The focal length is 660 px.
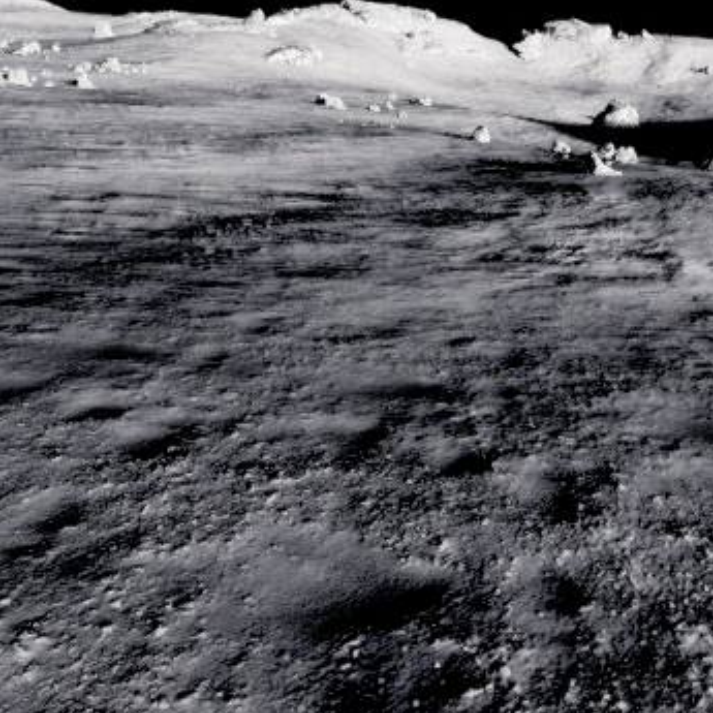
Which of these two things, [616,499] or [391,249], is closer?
[616,499]

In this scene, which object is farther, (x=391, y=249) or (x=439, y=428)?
(x=391, y=249)

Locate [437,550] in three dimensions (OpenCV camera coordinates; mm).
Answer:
(678, 1578, 5832)

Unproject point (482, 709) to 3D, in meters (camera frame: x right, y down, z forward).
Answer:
(0.77, 2.10, 4.38)

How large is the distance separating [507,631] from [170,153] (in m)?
29.4

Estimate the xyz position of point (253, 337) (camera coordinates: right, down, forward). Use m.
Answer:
(-1.62, -0.35, 10.47)

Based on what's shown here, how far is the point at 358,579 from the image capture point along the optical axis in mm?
5404

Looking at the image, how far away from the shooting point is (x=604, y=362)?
10.8m

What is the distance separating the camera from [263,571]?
540 centimetres

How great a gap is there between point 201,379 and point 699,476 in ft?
19.7

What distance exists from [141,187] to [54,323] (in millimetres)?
14032

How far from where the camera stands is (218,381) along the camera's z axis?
8.77 metres

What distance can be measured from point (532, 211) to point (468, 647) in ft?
71.0

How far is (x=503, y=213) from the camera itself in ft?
78.7

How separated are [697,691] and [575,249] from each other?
16.5 metres

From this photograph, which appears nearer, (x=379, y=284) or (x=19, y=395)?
(x=19, y=395)

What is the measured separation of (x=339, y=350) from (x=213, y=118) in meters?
40.3

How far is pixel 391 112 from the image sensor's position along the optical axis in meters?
68.2

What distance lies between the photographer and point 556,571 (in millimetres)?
5713

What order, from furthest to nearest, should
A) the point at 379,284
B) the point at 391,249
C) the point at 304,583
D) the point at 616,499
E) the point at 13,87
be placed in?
1. the point at 13,87
2. the point at 391,249
3. the point at 379,284
4. the point at 616,499
5. the point at 304,583

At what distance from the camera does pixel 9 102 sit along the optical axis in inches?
1723

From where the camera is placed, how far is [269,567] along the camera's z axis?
545 centimetres

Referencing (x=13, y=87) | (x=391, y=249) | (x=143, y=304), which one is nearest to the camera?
(x=143, y=304)
